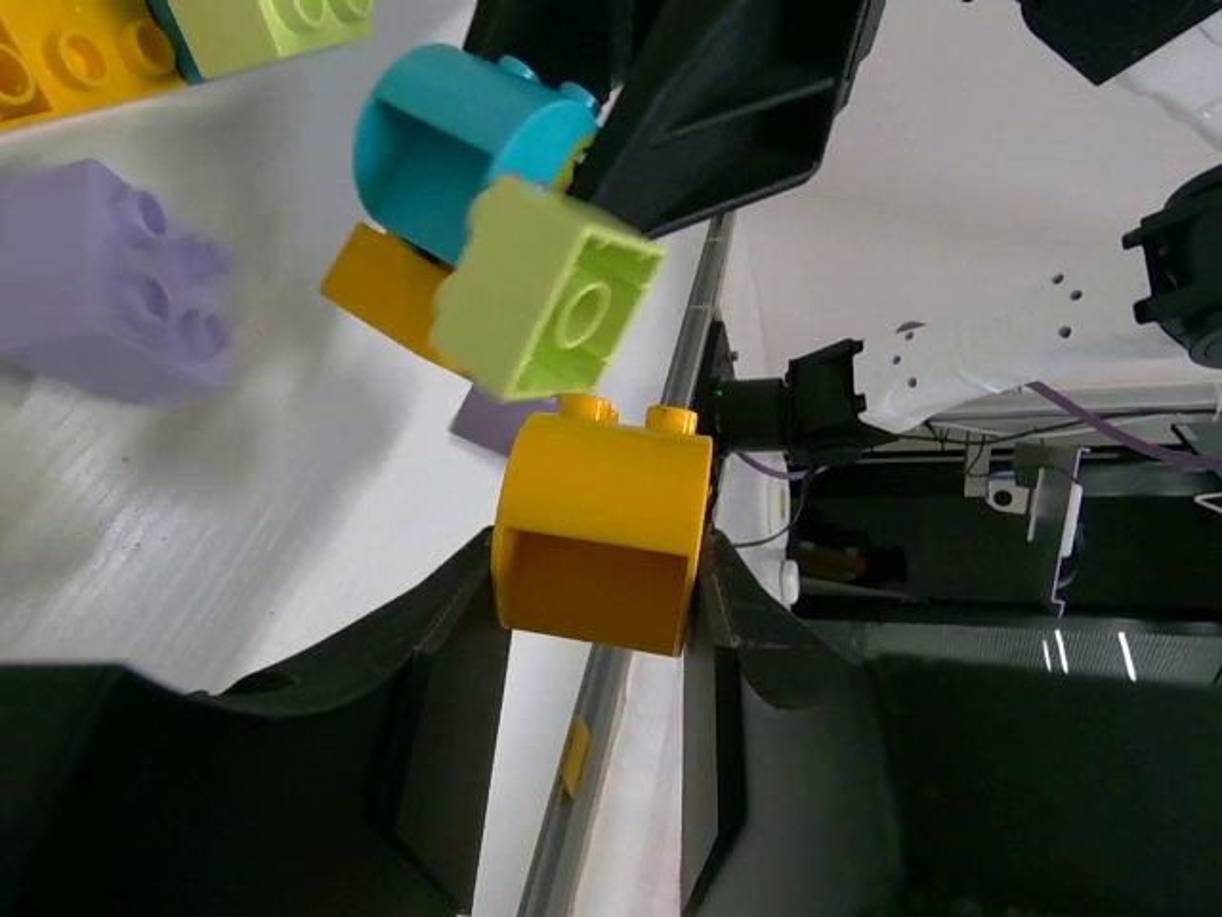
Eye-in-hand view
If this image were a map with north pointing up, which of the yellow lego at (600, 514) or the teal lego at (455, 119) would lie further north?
the teal lego
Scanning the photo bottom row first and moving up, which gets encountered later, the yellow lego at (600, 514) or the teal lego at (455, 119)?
the teal lego
